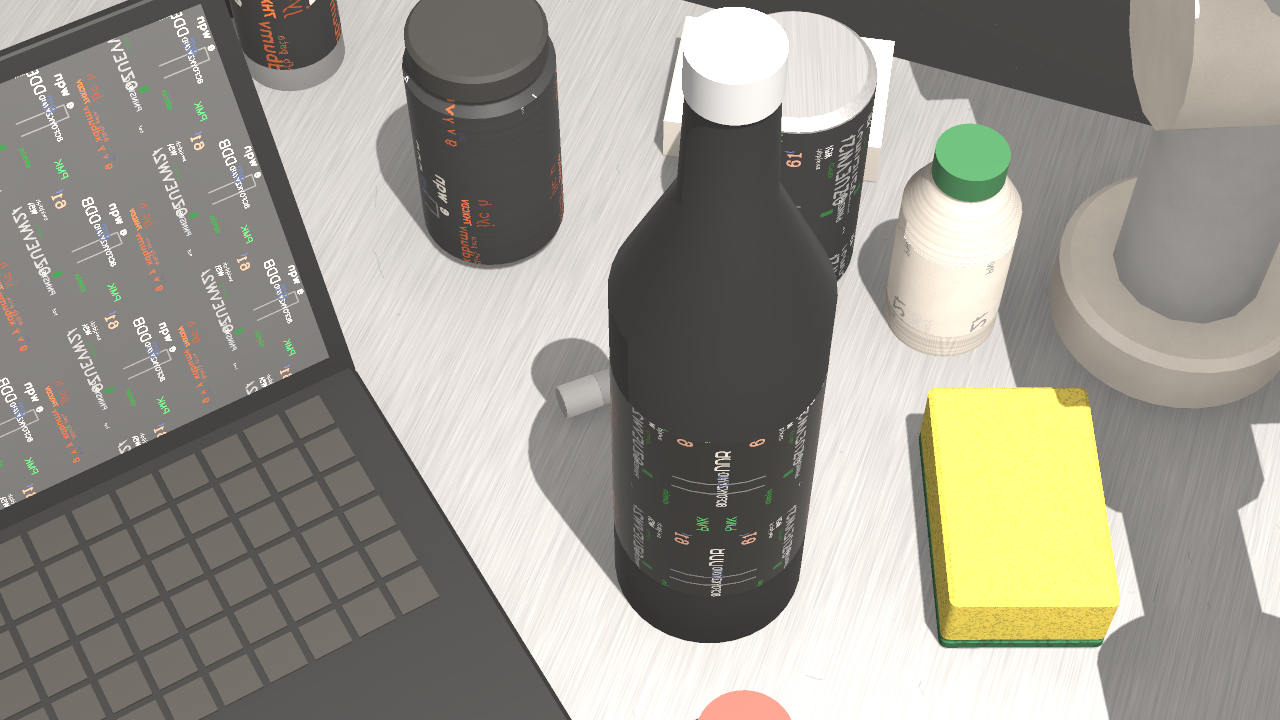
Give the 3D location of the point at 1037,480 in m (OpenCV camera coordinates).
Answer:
(0.158, 0.048, 0.782)

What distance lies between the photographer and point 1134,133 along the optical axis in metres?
0.934

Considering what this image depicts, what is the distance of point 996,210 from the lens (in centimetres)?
79.5

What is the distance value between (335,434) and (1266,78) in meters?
0.393

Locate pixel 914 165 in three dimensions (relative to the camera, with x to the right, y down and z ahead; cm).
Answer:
(12.8, -9.1, 92.3)

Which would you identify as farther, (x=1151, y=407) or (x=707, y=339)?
(x=1151, y=407)

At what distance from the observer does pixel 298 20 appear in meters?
0.913

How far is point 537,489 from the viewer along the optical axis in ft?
2.703

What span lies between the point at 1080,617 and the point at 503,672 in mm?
224

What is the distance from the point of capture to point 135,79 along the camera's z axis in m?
0.742

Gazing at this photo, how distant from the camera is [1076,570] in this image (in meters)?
0.759

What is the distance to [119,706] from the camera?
2.476ft

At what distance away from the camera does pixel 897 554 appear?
0.806 meters

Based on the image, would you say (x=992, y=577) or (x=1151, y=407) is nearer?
(x=992, y=577)

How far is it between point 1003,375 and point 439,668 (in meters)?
0.276

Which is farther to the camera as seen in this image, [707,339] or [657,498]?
[657,498]

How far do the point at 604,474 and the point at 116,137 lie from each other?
24.0cm
